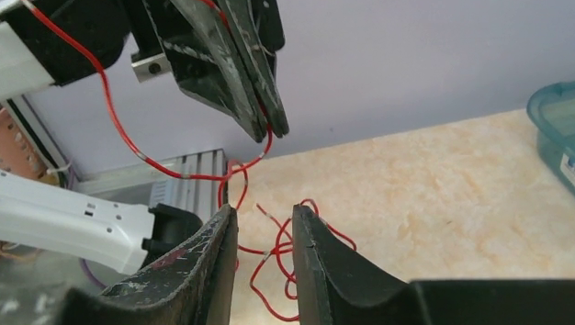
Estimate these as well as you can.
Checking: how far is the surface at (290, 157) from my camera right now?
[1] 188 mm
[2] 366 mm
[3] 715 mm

3

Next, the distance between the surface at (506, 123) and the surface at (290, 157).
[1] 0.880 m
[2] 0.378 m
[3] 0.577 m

2

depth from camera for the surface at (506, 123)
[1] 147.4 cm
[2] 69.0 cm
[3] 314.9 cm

2

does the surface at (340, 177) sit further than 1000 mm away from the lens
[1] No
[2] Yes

1

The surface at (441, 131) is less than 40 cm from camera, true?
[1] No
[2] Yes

1

